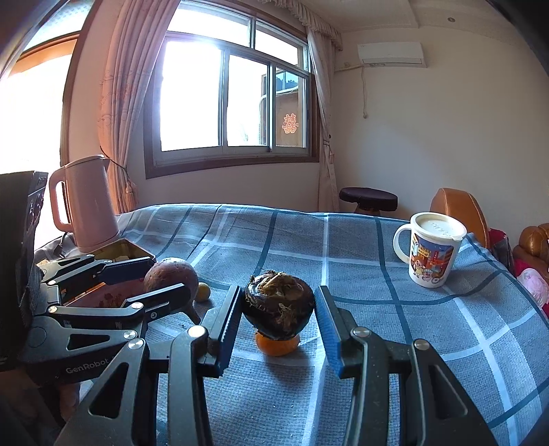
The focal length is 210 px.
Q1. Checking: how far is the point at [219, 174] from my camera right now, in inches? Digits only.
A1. 56.3

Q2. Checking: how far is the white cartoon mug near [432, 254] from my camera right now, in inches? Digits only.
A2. 9.4

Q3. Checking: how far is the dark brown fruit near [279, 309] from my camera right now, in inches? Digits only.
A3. 4.1

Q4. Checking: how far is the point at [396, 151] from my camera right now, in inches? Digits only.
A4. 75.6

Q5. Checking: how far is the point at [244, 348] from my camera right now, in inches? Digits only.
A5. 7.4

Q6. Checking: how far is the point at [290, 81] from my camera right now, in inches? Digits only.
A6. 70.9

